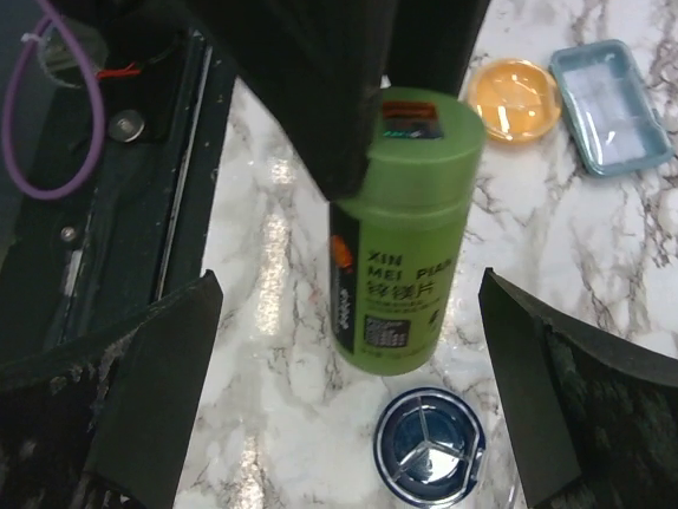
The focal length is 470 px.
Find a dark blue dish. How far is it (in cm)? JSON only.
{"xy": [431, 444], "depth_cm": 31.2}
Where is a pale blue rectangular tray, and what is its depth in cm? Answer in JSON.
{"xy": [611, 105], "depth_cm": 37.6}
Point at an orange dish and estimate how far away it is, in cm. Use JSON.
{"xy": [514, 99], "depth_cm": 38.0}
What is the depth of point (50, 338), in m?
0.348
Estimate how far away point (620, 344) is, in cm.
9.0
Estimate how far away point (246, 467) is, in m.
0.320
